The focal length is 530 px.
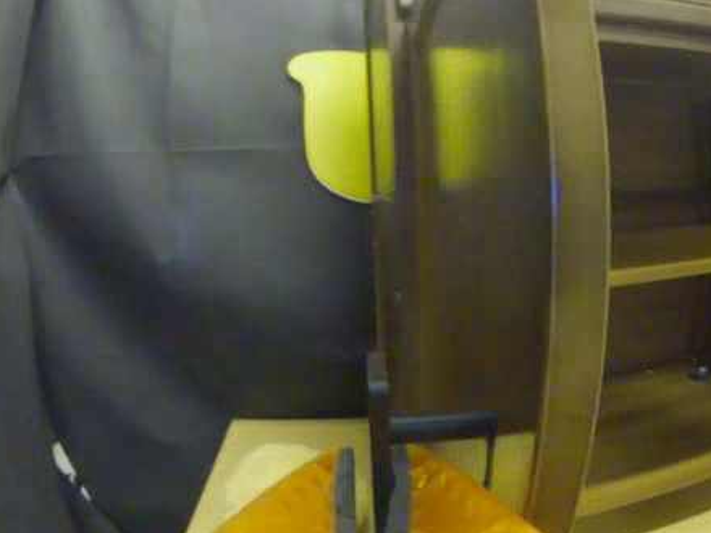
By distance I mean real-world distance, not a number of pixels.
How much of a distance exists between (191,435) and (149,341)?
223mm

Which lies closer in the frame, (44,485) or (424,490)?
(424,490)

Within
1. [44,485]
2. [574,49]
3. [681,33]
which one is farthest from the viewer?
[44,485]

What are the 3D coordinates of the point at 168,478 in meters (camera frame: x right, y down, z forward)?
(-0.372, 0.498, 0.920)

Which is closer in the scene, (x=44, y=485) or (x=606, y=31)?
(x=606, y=31)

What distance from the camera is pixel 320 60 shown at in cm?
81.6

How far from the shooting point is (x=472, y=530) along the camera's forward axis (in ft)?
0.324

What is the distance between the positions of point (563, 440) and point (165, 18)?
1.010 meters

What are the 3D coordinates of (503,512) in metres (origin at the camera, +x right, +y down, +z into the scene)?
(0.033, 0.066, 0.105)

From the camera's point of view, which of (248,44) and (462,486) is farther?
(248,44)

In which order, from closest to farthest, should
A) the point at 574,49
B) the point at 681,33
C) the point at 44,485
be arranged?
the point at 574,49, the point at 681,33, the point at 44,485

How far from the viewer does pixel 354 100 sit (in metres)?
0.819

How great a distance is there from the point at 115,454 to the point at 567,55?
1.069 meters

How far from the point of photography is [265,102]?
0.861 m

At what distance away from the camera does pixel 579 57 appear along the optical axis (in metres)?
0.117

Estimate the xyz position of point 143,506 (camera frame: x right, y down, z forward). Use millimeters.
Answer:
(-442, 591, 922)

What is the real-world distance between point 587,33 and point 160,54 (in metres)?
0.918

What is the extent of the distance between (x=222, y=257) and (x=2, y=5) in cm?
72.2

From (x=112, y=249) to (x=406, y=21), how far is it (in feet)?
2.424

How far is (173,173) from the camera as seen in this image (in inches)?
33.64

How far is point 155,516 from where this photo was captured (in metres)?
0.929

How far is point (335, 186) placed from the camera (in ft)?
2.752

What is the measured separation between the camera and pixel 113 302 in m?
0.863
